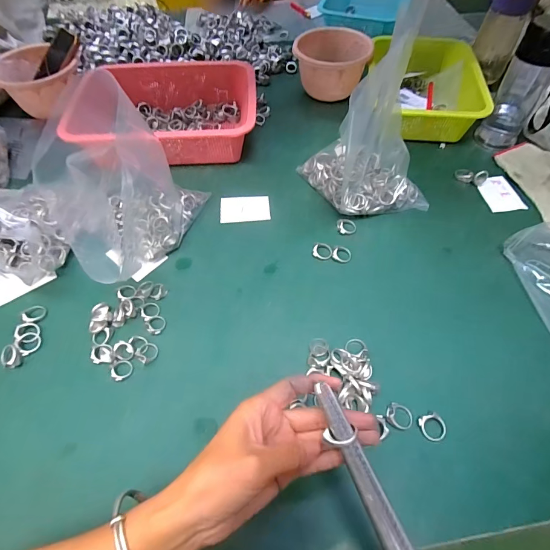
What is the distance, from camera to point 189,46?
2.319 feet

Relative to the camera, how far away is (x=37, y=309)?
44.4 centimetres

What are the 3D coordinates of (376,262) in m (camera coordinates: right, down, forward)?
(0.141, -0.017, 0.488)

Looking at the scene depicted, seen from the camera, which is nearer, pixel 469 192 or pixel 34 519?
pixel 34 519

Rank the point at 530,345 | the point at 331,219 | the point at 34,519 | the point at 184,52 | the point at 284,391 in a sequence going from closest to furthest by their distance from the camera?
the point at 284,391 < the point at 34,519 < the point at 530,345 < the point at 331,219 < the point at 184,52

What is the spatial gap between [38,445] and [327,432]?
0.303 meters

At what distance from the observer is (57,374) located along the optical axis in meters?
0.399

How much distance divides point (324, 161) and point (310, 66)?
0.231m

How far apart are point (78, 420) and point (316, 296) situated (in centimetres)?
30.0

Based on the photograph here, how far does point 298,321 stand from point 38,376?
0.304m

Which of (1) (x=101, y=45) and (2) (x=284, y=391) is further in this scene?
(1) (x=101, y=45)

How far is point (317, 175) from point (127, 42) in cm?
51.0

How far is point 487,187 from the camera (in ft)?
1.872

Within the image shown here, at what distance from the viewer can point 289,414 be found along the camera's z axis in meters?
0.267

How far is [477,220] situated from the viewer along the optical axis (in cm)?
53.5

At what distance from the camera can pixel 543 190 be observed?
55.3cm

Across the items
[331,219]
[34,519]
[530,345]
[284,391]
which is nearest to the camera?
[284,391]

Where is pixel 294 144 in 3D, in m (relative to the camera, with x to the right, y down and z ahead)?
(0.034, -0.234, 0.634)

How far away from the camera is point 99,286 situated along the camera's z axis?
1.487ft

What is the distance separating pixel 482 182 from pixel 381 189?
184mm

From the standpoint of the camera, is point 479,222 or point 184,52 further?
point 184,52

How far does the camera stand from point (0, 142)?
0.600 metres

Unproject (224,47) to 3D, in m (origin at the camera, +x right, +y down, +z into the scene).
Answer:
(-0.108, -0.485, 0.752)
